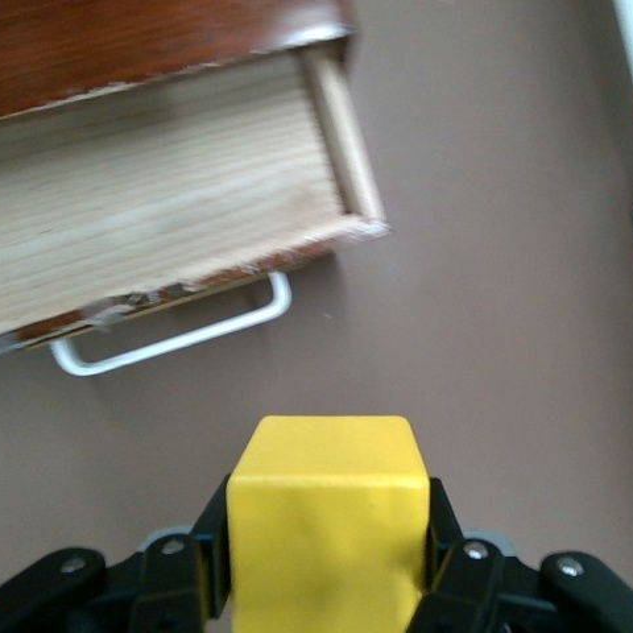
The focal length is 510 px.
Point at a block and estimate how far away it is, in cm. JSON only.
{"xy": [329, 493], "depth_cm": 12.9}
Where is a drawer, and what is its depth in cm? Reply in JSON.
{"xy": [111, 205], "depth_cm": 38.9}
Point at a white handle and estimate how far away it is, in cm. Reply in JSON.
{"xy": [65, 352], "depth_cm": 36.8}
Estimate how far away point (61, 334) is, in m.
0.341
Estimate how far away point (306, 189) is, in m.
0.412
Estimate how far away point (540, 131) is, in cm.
57.4
